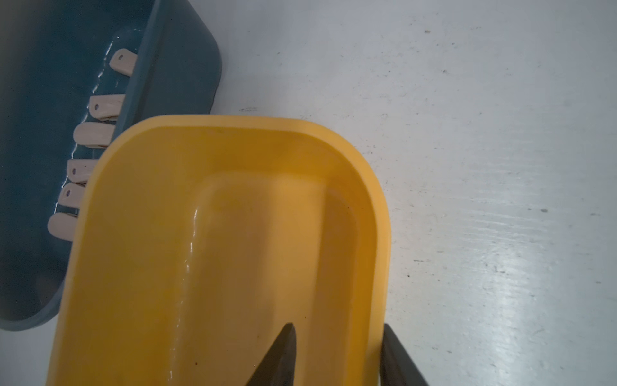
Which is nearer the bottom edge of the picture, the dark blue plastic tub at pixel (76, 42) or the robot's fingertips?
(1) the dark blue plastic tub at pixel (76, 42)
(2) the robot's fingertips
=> 2
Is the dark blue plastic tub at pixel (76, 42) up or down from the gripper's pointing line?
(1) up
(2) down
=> 1
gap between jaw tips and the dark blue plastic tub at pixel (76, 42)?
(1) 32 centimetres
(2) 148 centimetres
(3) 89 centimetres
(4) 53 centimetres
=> 1
